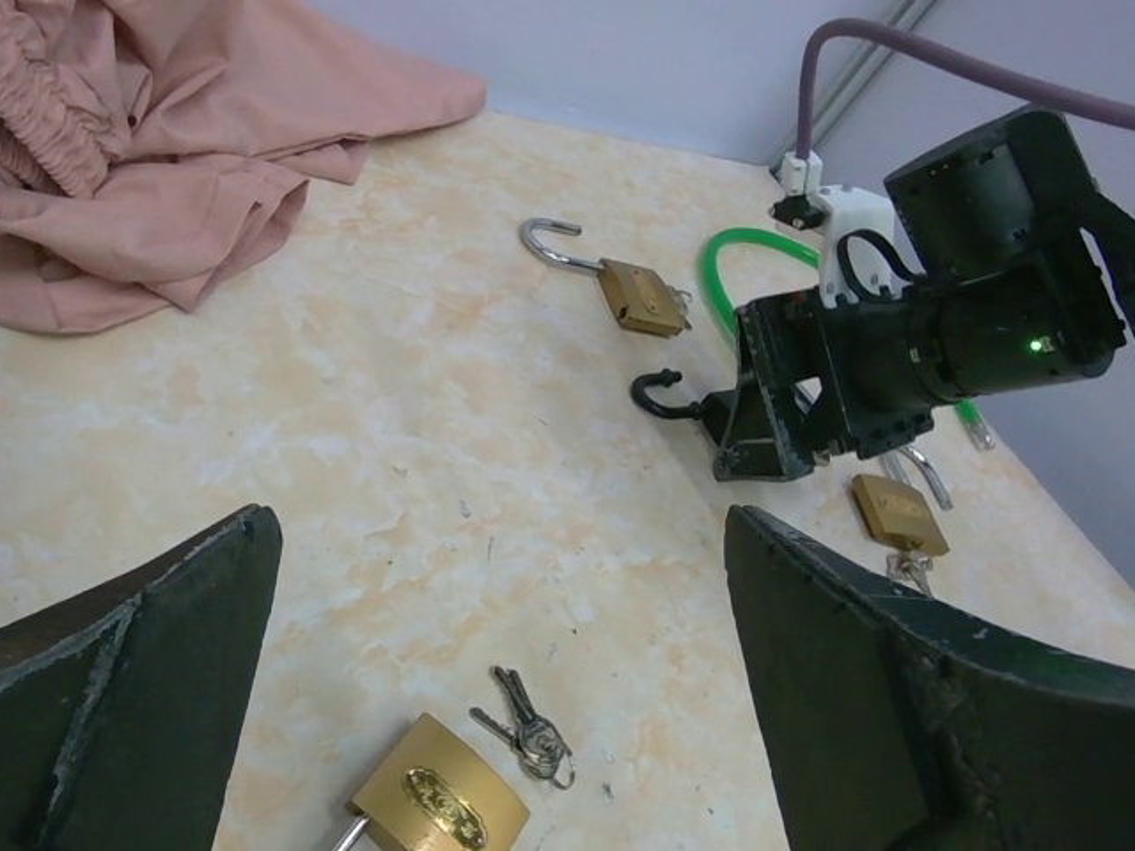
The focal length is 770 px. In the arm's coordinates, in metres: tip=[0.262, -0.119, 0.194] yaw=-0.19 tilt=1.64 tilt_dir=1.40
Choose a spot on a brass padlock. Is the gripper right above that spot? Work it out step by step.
Brass padlock: at (438, 805)
Spot straight below the gripper: (299, 811)
Gap right in the image ~ 0.047 m
Gap up in the image ~ 0.004 m
Image right, in the arm's axes = (cos(yaw), sin(yaw)) = (cos(-0.19), sin(-0.19)) = (0.982, -0.189)
Image up, in the arm's axes = (-sin(yaw), cos(yaw)) = (0.189, 0.982)
Move = gap right * image right + gap up * image up = 0.047 * (0.982, -0.189) + 0.004 * (0.189, 0.982) = (0.047, -0.005) m
Target = tip + move = (0.262, -0.119) + (0.047, -0.005) = (0.309, -0.124) m
Length of the move = sqrt(0.047**2 + (-0.005)**2) = 0.047 m
Lined up (within 0.02 m)? 0.047 >= 0.02, so no
